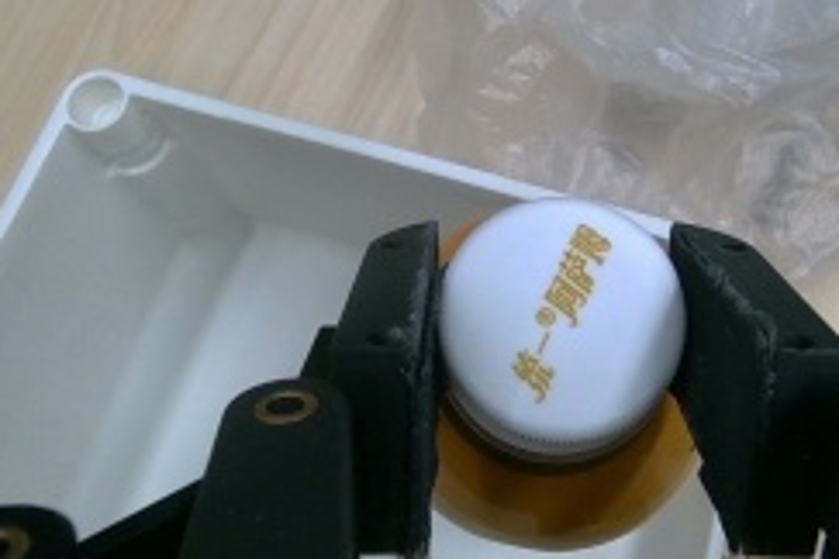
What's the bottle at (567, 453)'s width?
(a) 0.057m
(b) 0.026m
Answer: (b) 0.026m
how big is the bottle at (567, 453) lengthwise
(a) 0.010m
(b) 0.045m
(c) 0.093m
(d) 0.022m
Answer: (b) 0.045m
